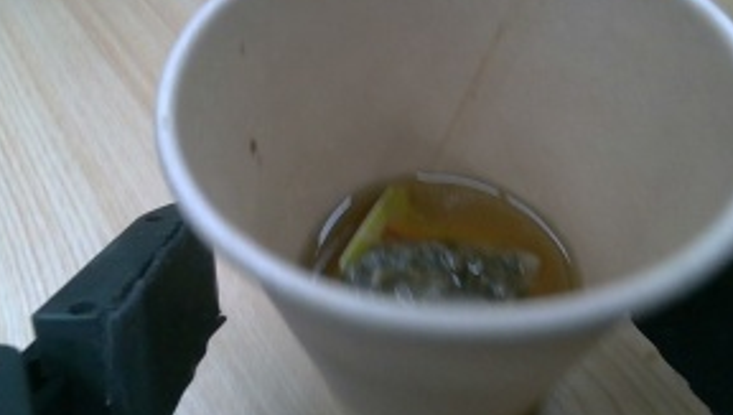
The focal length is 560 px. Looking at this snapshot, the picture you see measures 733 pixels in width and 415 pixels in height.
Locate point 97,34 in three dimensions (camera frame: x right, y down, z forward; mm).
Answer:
(-108, -70, 221)

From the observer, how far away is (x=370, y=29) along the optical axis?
9.1 centimetres

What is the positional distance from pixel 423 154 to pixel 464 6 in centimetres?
3.6

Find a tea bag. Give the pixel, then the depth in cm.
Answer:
(436, 260), 10.7 cm

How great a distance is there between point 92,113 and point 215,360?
0.352ft

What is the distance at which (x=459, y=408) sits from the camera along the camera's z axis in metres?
0.078

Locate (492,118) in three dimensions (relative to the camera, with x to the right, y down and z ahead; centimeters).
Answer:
(2.4, -1.7, 10.4)

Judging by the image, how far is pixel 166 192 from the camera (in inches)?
6.56

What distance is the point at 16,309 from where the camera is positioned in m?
0.145

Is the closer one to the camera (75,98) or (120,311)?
(120,311)

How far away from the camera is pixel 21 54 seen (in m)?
0.215

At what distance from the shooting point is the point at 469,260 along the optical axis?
0.348 ft

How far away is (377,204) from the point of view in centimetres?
11.8

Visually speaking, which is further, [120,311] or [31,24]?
[31,24]

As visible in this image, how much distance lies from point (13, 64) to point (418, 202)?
182 mm

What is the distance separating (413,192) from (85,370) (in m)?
0.074

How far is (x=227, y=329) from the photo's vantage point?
13.8 centimetres

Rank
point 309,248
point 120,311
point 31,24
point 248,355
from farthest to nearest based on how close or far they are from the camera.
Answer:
point 31,24 → point 248,355 → point 309,248 → point 120,311
